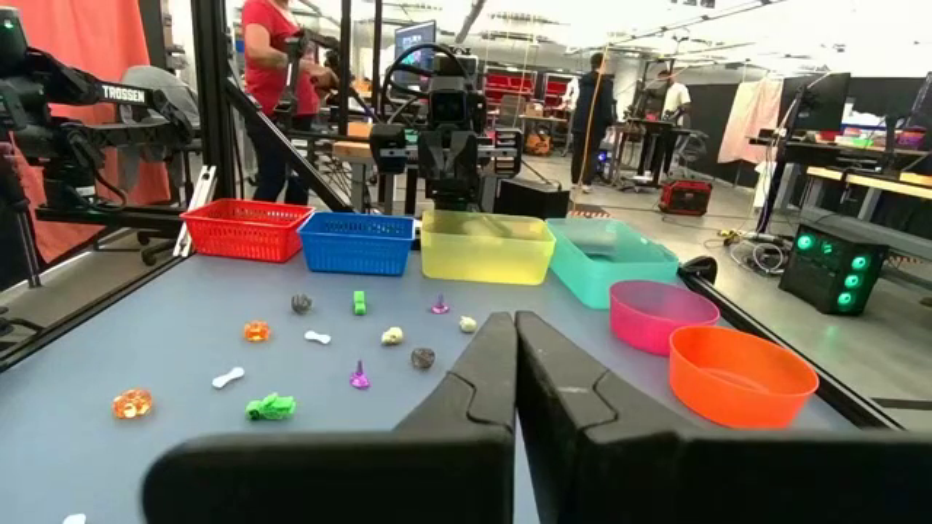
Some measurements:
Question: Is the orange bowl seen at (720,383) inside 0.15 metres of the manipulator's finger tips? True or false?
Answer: false

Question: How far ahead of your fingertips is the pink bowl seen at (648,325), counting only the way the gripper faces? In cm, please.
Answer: approximately 34.0 centimetres

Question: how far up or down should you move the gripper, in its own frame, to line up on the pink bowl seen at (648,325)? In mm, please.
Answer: down by 181 millimetres

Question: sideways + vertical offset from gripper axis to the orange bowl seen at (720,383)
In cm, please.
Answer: right by 19.5 centimetres, then down by 17.2 centimetres

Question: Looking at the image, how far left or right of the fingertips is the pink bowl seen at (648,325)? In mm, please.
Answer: right by 180 millimetres

